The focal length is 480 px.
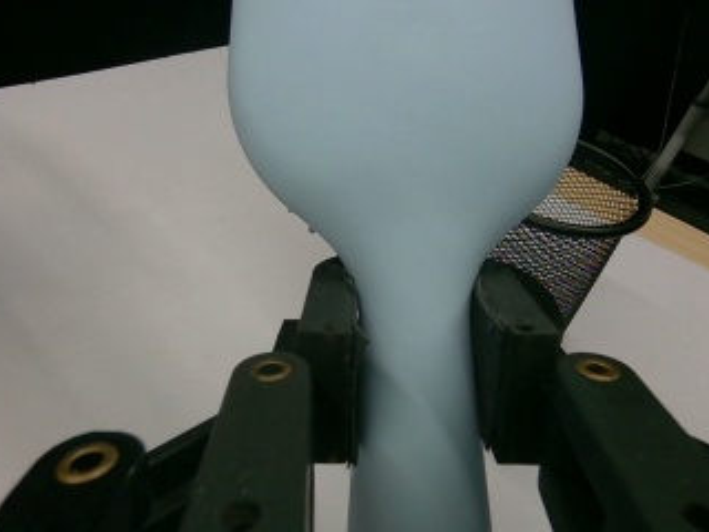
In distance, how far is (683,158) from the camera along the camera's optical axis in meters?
1.606

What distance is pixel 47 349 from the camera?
23.5cm

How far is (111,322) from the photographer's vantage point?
0.250m

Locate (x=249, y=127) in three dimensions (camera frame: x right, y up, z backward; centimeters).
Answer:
(-1.6, 2.1, -7.2)

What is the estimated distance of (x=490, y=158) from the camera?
0.071m

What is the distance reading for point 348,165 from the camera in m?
0.069

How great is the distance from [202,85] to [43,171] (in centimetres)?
17.9

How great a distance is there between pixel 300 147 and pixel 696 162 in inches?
76.89

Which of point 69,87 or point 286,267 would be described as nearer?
point 286,267

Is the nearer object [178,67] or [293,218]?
[293,218]

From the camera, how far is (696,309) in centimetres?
30.8

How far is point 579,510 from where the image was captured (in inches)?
2.50

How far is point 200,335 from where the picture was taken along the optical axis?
251mm

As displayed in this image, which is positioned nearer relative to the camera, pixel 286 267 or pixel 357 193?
pixel 357 193

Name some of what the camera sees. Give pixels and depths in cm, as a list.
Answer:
- handle [415, 355]: 7.6 cm

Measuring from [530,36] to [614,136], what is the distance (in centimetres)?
194.8

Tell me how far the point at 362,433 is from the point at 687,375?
26.5cm

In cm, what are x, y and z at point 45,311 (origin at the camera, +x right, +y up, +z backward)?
(-15.9, -2.3, -25.1)
